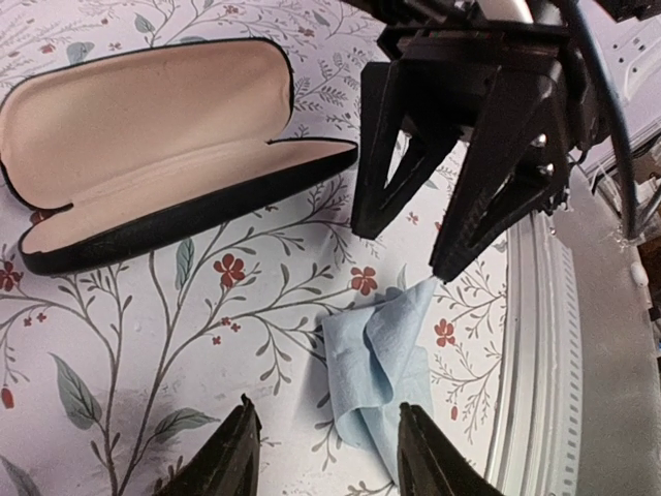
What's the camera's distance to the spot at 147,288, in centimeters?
I'd estimate 13.5 cm.

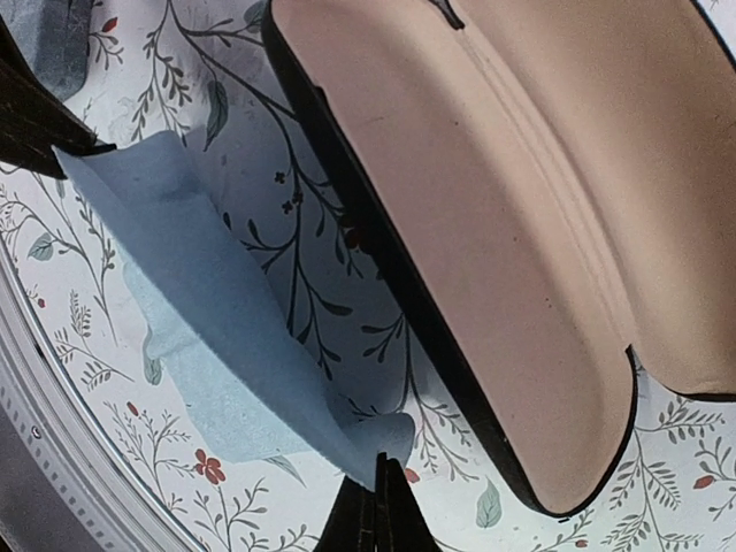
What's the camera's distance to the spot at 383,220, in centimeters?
I'd estimate 7.2 cm.

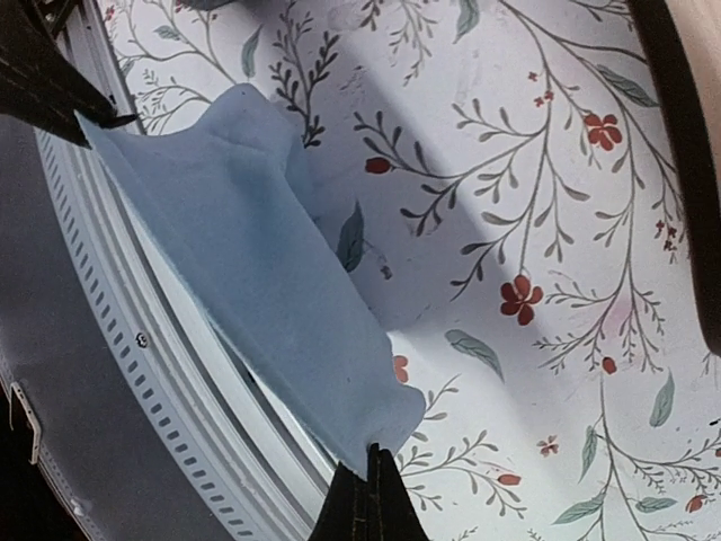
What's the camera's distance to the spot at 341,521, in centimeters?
I'd estimate 6.2 cm.

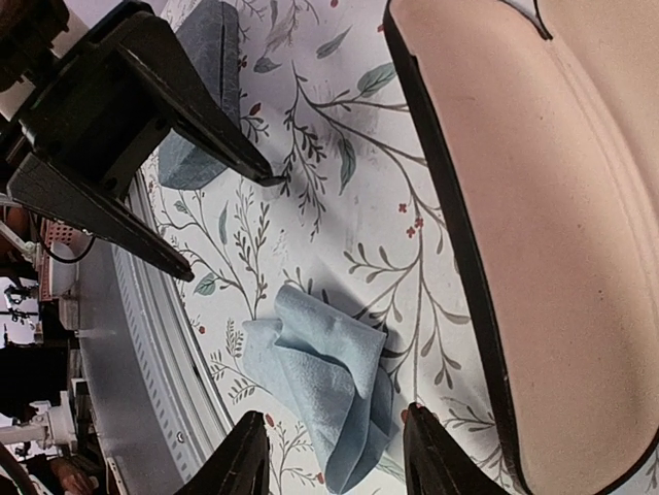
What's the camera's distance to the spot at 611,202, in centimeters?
I'd estimate 8.6 cm.

